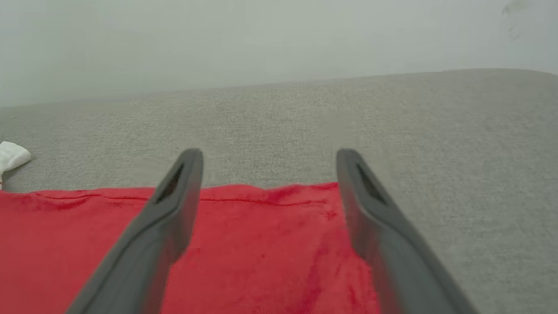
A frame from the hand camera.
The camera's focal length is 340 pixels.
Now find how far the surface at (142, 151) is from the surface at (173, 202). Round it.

My estimate is 0.23 m.

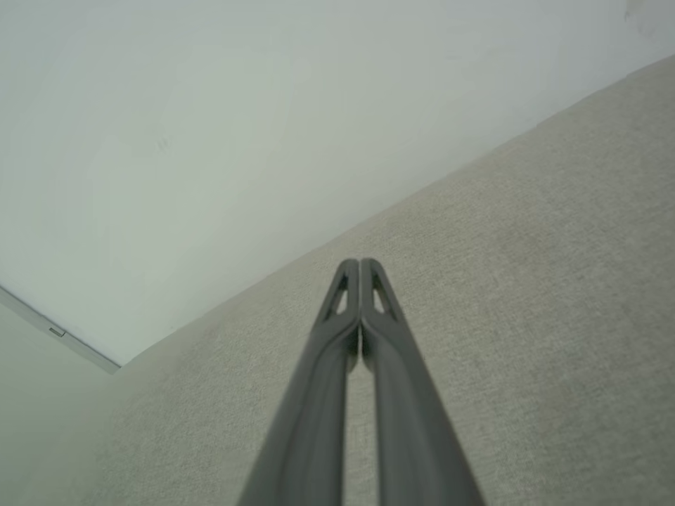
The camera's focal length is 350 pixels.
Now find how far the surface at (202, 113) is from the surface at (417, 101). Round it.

My estimate is 0.37 m.

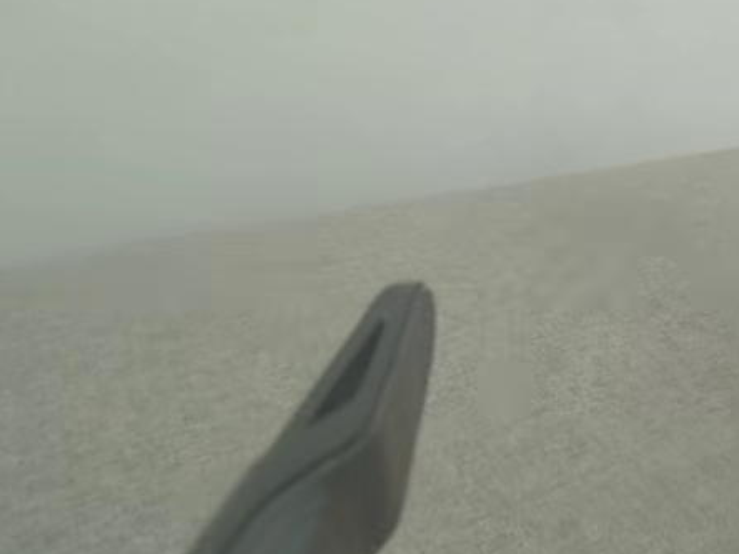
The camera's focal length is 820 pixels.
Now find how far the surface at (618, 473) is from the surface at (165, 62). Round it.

My estimate is 0.42 m.

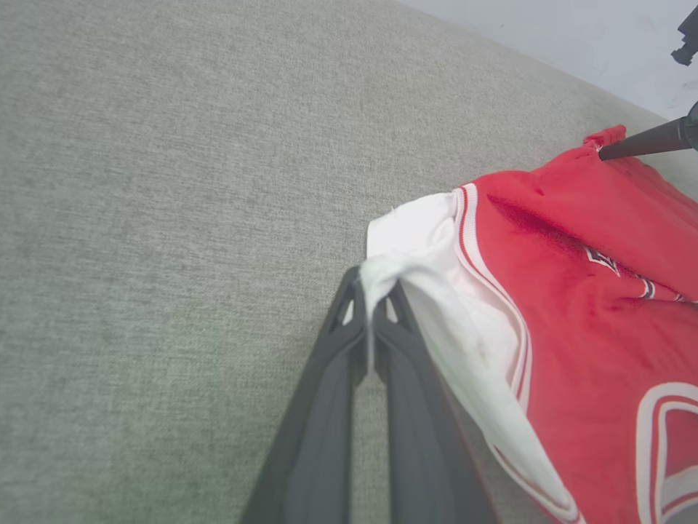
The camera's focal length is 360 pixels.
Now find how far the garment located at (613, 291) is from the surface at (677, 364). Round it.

My estimate is 0.06 m.

